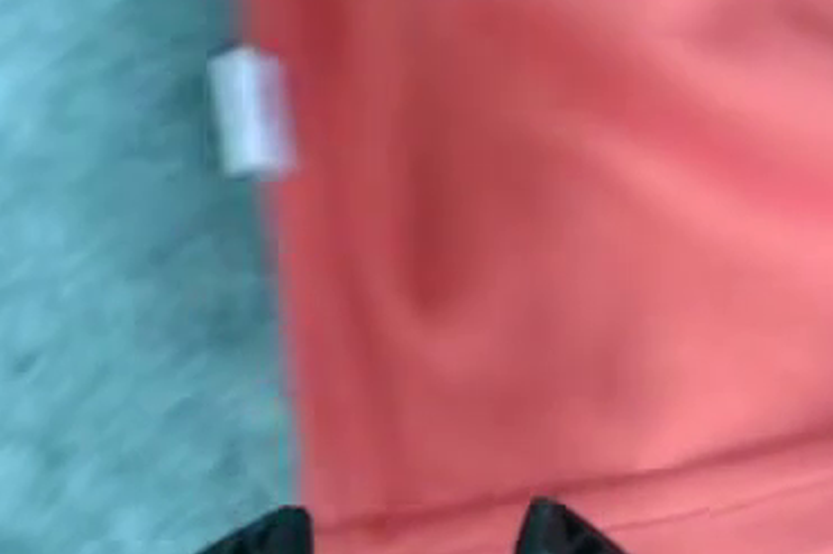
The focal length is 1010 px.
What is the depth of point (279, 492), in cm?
15.4
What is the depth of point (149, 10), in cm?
15.4
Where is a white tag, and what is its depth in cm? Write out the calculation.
Position in the image: (243, 111)
Edges: (241, 45), (261, 178)
Size in pixels = √((261 - 241)² + (178 - 45)²) = 134 px
True size ≈ 2.0 cm
Depth = focal length × true size / size in pixels = 1010 × 2.0 / 134 = 15.1 cm
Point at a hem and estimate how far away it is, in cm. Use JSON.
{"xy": [423, 550], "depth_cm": 14.7}
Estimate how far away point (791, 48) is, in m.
0.145
